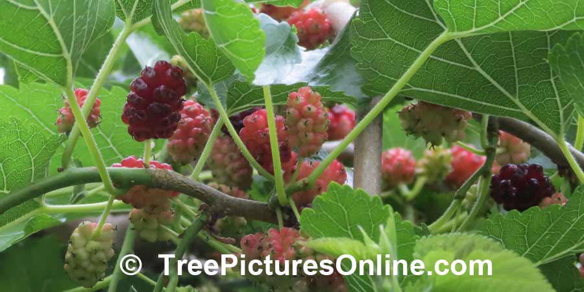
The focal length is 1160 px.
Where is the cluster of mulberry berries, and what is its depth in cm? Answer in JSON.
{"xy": [148, 204], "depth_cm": 31.1}
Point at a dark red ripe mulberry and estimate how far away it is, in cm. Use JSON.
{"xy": [155, 102], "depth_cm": 30.6}
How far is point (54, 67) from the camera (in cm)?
28.8
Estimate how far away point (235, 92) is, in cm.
32.7
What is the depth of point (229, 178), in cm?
34.3
